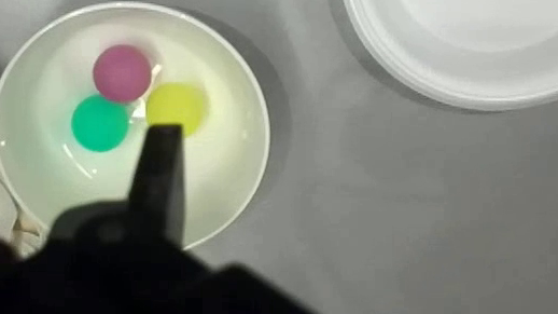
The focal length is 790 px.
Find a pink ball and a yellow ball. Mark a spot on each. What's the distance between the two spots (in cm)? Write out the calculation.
Pink ball: at (124, 65), depth ~ 52.2 cm
Yellow ball: at (177, 105), depth ~ 53.6 cm
Difference across the image ~ 4.3 cm
Depth difference = 53.6 - 52.2 = 1.4 cm
Total distance = sqrt(difference across the image**2 + depth difference**2) = sqrt(4.3**2 + 1.4**2) = 4.5 cm
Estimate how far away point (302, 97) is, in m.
0.575
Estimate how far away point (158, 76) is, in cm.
55.4
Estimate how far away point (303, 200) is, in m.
0.598
